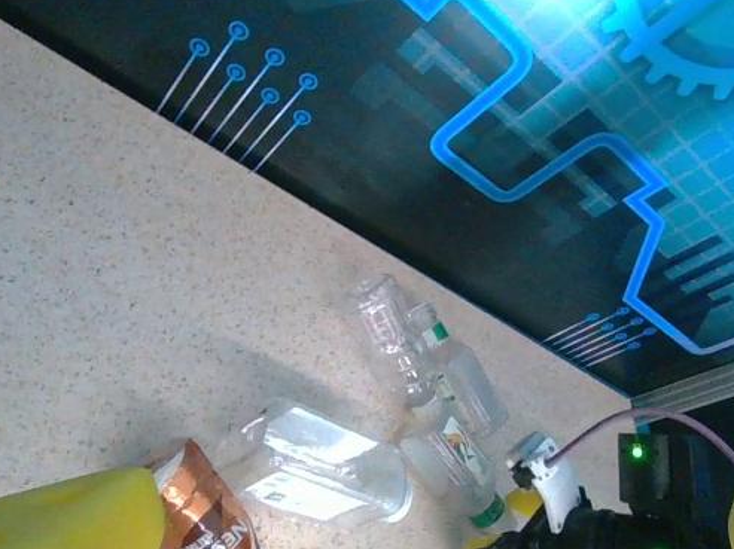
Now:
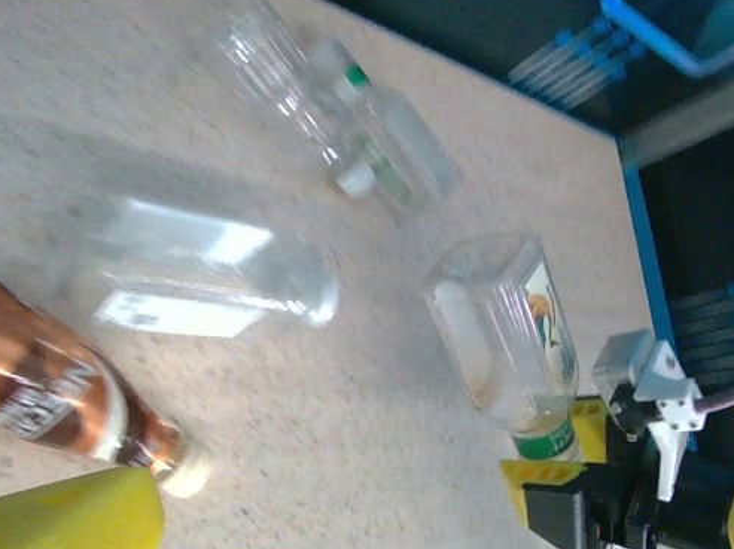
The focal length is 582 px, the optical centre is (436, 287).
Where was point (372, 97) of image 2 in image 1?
[448, 346]
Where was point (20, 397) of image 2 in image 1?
[199, 540]
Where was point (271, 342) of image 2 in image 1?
[349, 532]
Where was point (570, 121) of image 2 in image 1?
[593, 378]
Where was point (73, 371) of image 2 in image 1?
[236, 527]
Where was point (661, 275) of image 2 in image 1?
hidden
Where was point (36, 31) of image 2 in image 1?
[239, 279]
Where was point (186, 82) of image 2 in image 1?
[321, 321]
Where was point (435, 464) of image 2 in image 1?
out of view
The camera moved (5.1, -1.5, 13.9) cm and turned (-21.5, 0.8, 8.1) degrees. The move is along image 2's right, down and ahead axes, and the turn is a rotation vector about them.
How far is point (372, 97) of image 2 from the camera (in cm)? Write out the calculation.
Match in image 1: (448, 346)
Lens distortion: small
Corrected for the turn = (448, 346) rotated by (21.5, -0.8, -8.1) degrees = (433, 122)
Shift in x = 433 − 372 = 61 px
Pixels from centre = 433 − 436 = -3 px
Depth = (focal length × move right − pixels from centre × move ahead) / shift = (582 × 5.1 − (-3) × 13.9) / 61 = (2968.2 − (-41.7)) / 61 = 3009.9 / 61 = 49.3 cm
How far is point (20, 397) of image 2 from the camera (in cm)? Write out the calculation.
Match in image 1: (199, 540)
Lens distortion: small
Corrected for the turn = (199, 540) rotated by (21.5, -0.8, -8.1) degrees = (232, 336)
Shift in x = 232 − 20 = 212 px
Pixels from centre = 232 − 436 = -204 px
Depth = (focal length × move right − pixels from centre × move ahead) / shift = (582 × 5.1 − (-204) × 13.9) / 212 = (2968.2 − (-2835.6)) / 212 = 5803.8 / 212 = 27.4 cm
